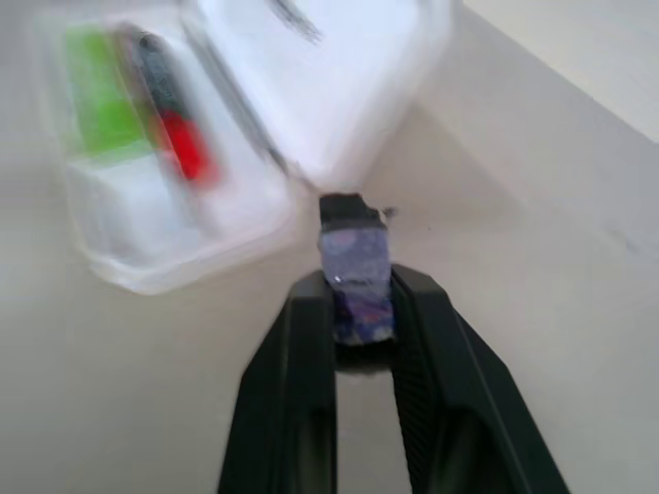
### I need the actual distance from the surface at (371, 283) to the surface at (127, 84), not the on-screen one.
0.218 m

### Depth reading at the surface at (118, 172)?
0.206 m

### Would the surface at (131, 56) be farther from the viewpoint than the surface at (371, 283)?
yes

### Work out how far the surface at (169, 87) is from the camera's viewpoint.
0.231 m

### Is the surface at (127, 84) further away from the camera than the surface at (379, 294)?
yes

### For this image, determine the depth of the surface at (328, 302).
0.075 m

